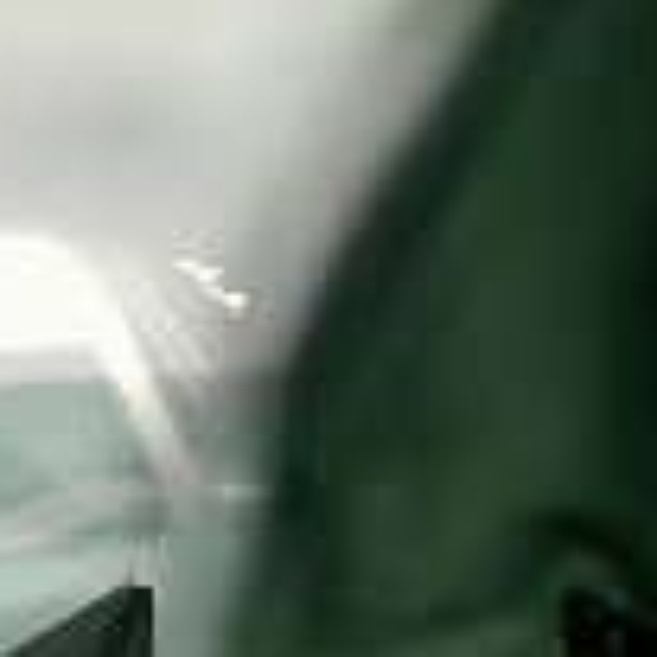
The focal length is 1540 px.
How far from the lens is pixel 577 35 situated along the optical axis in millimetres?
168

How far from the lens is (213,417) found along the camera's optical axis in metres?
0.177

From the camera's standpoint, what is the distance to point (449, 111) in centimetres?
16.6

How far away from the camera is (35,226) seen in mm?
147

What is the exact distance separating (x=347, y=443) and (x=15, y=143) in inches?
2.70

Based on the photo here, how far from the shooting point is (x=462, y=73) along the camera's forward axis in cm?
16.3

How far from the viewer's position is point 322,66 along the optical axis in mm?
153

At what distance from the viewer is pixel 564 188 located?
184mm

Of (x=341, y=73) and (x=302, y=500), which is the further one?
(x=302, y=500)

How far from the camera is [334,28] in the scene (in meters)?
0.151

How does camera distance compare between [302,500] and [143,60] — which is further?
[302,500]

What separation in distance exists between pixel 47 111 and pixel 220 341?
3.9cm

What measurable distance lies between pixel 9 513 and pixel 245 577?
0.042m

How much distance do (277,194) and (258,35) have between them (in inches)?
0.78

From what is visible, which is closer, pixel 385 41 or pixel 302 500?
pixel 385 41

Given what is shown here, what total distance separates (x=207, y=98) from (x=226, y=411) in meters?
0.044

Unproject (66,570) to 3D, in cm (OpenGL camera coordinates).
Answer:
(-3.1, -2.9, -18.1)

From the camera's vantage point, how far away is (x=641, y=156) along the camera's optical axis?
18.7cm

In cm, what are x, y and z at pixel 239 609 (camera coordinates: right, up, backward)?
(-1.2, -3.8, -20.5)

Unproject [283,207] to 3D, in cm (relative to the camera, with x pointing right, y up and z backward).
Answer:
(-0.5, 1.3, -16.3)
